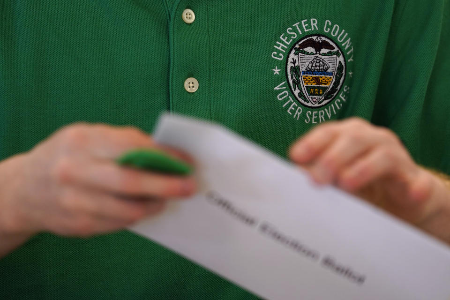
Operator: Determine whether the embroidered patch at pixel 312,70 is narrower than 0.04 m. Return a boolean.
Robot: false
